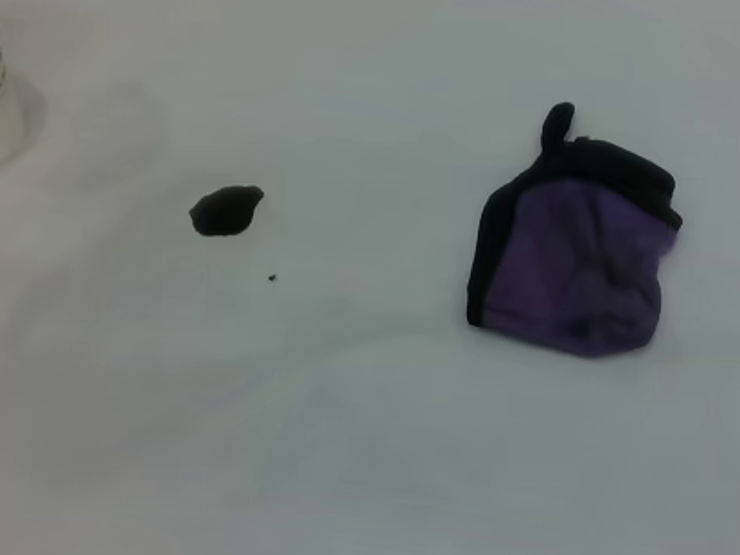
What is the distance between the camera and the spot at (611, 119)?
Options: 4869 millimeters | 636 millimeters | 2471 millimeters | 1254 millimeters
636 millimeters

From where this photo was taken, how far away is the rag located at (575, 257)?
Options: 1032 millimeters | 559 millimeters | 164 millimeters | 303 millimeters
559 millimeters

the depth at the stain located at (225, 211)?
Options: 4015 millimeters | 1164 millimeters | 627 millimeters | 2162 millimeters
627 millimeters

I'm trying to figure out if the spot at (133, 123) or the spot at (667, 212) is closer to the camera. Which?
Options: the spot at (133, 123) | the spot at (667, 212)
the spot at (667, 212)

